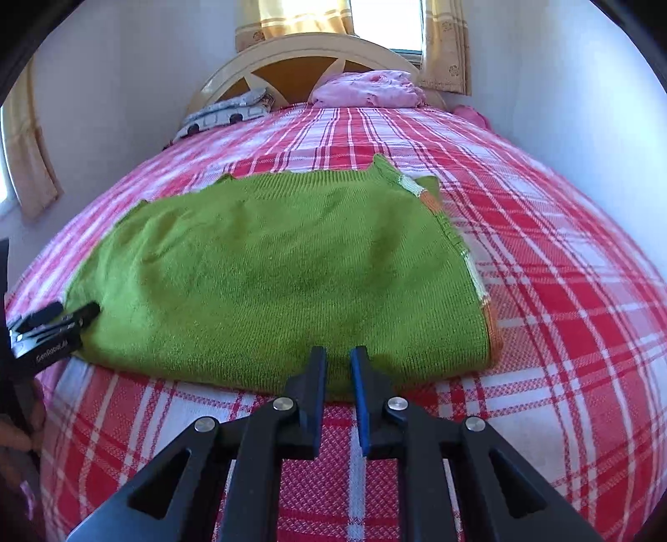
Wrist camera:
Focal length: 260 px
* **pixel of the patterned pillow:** (225,114)
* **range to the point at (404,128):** 0.54m.
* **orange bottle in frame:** 0.
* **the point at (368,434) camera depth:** 0.07m.
